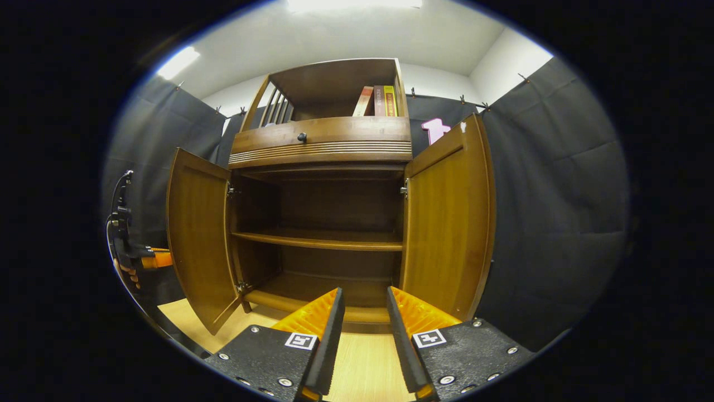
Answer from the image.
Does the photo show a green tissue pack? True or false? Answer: false
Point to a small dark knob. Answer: (302,136)
